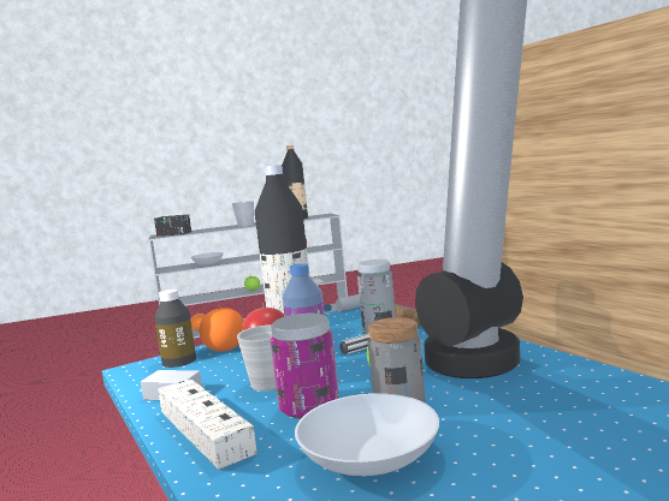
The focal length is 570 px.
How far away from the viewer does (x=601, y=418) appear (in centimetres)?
63.1

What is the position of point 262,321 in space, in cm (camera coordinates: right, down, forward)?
(-11.8, 11.7, 94.2)

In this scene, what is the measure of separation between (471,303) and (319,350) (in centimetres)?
21.4

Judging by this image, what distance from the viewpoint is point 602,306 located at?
111.6cm

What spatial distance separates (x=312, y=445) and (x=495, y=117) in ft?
1.468

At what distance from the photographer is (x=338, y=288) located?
2.596 metres

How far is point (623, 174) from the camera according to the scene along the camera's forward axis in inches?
40.70

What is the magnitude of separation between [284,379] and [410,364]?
0.514ft

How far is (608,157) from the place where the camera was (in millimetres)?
1055

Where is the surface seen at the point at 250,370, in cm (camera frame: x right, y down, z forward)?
(-11.8, 17.0, 80.7)

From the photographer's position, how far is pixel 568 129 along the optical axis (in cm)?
111.9

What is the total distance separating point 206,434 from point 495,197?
0.456 m

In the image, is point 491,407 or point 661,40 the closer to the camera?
point 491,407

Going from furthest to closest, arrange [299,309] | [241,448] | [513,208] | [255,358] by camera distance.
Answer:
[513,208] → [299,309] → [255,358] → [241,448]

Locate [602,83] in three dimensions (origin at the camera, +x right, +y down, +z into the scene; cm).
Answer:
(49.1, -30.6, 104.3)

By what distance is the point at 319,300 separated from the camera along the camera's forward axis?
906 millimetres

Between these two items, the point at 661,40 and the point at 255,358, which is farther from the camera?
the point at 661,40

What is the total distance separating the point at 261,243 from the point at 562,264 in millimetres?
627

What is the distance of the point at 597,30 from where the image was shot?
1.035 meters

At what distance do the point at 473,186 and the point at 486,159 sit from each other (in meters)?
0.039

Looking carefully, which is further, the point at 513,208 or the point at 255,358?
the point at 513,208

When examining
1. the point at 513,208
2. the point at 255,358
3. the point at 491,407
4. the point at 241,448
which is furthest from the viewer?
the point at 513,208

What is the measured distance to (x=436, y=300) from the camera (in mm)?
797
